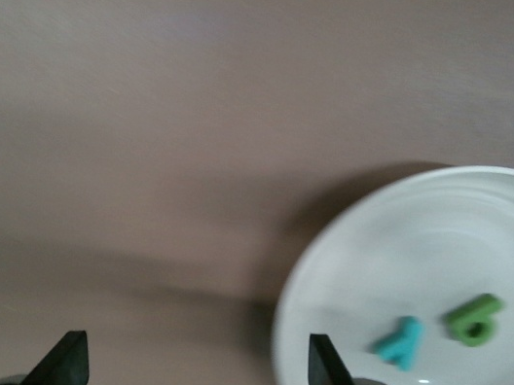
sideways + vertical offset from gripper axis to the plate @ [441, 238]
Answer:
right: 13.6 cm / up: 3.4 cm
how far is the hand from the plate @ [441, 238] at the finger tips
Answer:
about 15.0 cm
